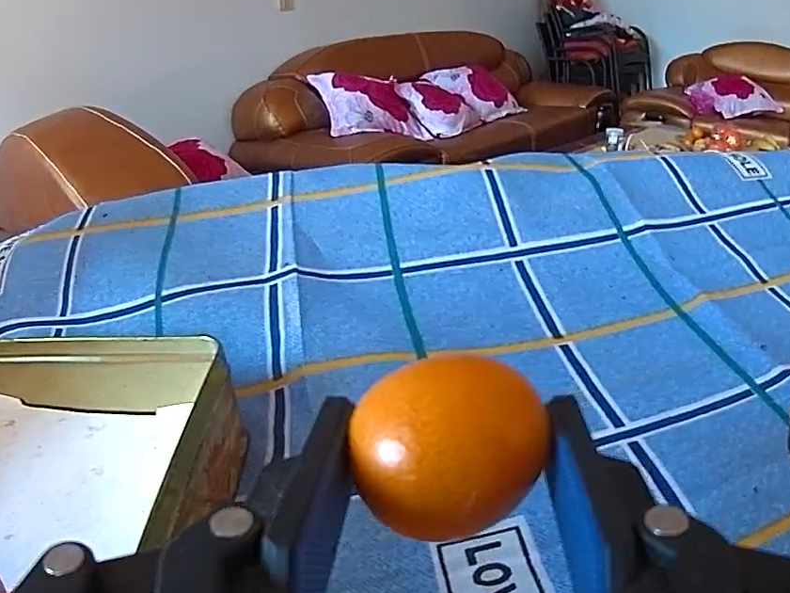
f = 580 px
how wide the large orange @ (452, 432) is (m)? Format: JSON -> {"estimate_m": 0.038}
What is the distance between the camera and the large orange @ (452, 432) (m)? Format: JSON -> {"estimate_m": 0.096}
